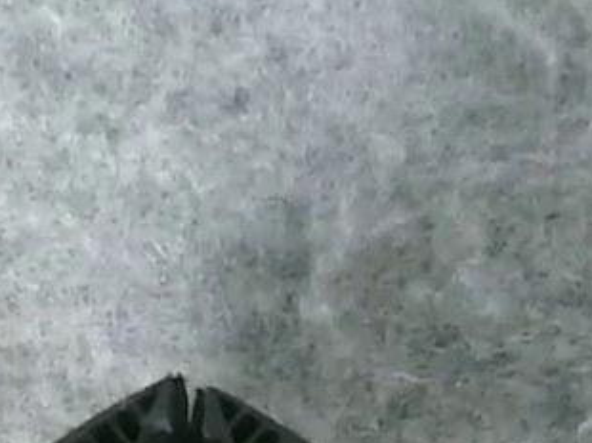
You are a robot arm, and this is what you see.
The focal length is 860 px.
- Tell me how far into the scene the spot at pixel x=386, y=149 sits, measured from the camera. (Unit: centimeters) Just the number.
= 15.1
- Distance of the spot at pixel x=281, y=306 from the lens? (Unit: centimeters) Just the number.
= 14.8
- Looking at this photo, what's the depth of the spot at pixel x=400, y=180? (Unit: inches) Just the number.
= 5.9
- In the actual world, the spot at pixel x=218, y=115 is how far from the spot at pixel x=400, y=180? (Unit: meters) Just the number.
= 0.033
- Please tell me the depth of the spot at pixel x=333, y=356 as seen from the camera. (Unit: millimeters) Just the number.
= 148
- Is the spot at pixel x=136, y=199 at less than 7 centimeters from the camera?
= nope
